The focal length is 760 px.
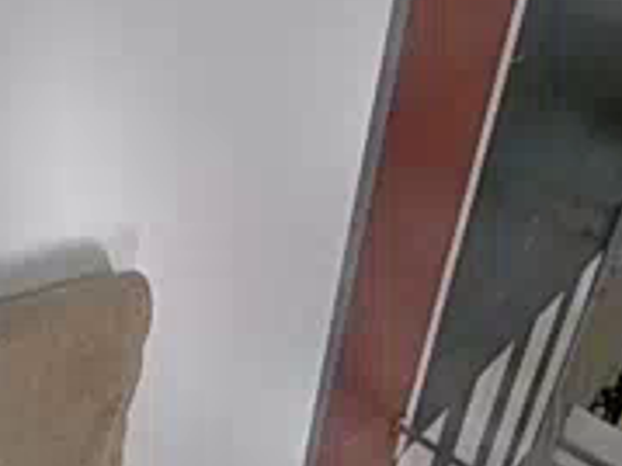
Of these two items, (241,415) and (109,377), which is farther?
(241,415)

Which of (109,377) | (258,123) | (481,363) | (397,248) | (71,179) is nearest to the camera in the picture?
(71,179)

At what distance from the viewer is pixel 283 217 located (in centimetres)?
55.5

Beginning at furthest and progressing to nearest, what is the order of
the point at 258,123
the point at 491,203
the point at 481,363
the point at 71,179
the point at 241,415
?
the point at 481,363 > the point at 491,203 > the point at 241,415 > the point at 258,123 > the point at 71,179

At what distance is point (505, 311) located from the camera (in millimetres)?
4575

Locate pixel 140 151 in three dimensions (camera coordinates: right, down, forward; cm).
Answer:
(-9.4, -4.5, 40.5)

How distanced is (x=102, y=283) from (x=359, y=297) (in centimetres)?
249.1

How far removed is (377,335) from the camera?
314.4 centimetres

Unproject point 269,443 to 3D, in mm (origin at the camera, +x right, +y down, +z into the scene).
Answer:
(-40, 191, 696)

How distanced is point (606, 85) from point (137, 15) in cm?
454.3

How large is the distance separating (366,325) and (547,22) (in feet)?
4.98

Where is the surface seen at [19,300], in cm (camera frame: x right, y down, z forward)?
(-14.7, 3.4, 36.8)

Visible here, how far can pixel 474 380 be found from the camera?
4.59 meters

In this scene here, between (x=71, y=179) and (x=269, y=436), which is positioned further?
(x=269, y=436)

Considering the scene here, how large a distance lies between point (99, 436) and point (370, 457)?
11.115ft

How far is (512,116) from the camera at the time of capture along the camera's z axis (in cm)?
340.6

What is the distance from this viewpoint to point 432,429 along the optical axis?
4303 mm

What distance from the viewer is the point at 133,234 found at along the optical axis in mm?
429

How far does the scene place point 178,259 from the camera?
473 millimetres

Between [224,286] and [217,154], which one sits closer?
[217,154]

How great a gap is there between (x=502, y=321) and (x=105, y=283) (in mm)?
4425

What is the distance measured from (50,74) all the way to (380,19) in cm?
29.1

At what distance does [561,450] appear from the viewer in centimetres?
763.0
